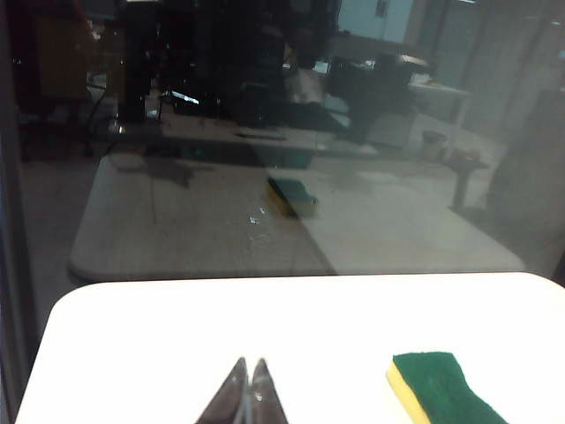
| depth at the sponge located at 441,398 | 355 millimetres. |
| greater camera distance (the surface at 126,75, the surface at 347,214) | The surface at 347,214. |
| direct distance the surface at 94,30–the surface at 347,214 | 333 millimetres. |
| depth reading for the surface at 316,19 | 386 millimetres. |
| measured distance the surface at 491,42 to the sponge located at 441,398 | 382 millimetres. |
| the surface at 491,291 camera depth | 579 millimetres. |
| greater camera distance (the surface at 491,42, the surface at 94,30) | The surface at 491,42. |
